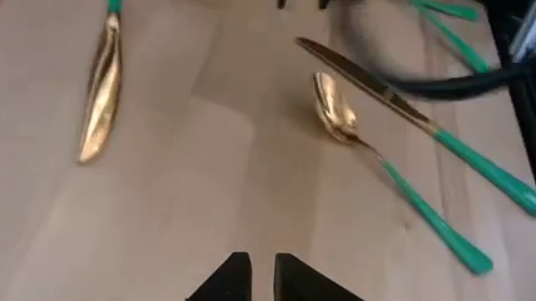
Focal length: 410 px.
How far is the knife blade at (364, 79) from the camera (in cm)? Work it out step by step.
Real span ~ 12.6 cm
Edge pixels: (301, 38), (434, 126)
Apparent span = sqrt((434 - 301)**2 + (126 - 38)**2) = 159 px
Distance from the camera = focal length * real span / apparent span = 410 * 12.6 / 159 = 32.5 cm
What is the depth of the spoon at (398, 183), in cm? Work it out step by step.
Real span ~ 16.3 cm
Edge pixels: (315, 87), (478, 274)
Apparent span = sqrt((478 - 315)**2 + (274 - 87)**2) = 248 px
Distance from the camera = focal length * real span / apparent span = 410 * 16.3 / 248 = 26.9 cm
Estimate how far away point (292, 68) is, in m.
0.310
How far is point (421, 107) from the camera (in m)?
0.328
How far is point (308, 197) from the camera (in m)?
0.249
